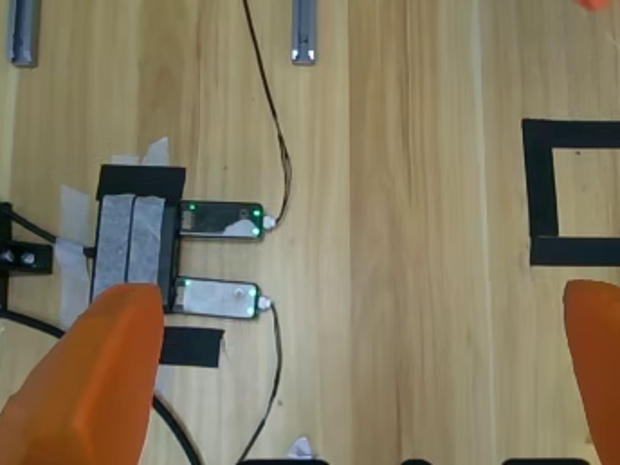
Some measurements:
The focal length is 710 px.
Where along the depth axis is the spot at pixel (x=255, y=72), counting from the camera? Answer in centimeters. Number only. 48.9
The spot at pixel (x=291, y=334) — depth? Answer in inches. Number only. 17.9
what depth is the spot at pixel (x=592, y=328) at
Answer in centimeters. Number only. 13.5
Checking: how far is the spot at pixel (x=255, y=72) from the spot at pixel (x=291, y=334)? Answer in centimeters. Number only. 17.9
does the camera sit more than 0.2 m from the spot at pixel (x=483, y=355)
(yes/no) Yes
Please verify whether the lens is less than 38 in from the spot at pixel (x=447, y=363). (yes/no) Yes
